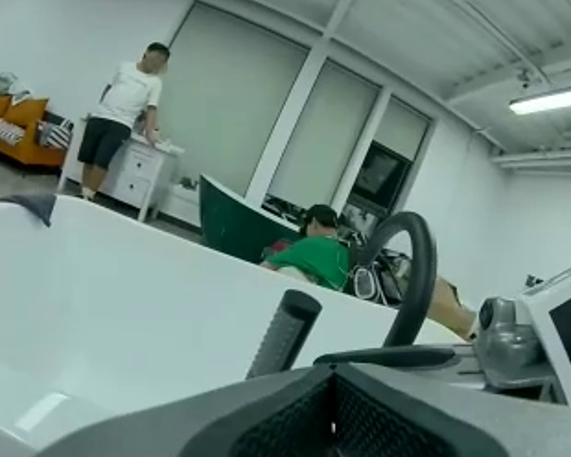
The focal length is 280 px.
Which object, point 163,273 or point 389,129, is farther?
point 389,129

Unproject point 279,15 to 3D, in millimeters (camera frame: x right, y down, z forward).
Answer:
(-146, -2548, 2882)

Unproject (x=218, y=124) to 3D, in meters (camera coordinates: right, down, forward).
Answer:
(-0.797, -1.203, 3.133)

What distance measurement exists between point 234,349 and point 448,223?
3.59 meters

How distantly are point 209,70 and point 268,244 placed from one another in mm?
2149

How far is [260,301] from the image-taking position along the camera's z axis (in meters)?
0.90

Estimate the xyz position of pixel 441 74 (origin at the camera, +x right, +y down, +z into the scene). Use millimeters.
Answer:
(1819, -1876, 2763)

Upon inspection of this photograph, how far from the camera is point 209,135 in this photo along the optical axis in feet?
10.31

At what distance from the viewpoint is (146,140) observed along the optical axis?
2474 millimetres

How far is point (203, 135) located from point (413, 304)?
3312 millimetres

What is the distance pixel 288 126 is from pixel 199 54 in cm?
137.3

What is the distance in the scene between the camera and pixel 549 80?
5.715 ft

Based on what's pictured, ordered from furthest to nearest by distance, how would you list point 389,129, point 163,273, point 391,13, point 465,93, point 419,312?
point 389,129
point 465,93
point 391,13
point 163,273
point 419,312

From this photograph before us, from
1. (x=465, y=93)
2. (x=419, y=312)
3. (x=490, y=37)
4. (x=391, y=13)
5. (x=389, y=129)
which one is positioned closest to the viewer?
(x=419, y=312)

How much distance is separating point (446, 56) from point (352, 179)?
5.959 ft

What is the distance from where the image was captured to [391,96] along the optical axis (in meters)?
3.23

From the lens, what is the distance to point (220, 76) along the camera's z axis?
3026 millimetres

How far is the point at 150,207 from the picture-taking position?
2926 mm

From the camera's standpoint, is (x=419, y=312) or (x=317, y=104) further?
(x=317, y=104)

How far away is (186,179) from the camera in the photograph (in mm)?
3160

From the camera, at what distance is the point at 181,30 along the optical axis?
112.89 inches

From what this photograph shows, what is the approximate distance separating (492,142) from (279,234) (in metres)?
3.42

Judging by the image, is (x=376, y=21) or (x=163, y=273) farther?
(x=376, y=21)
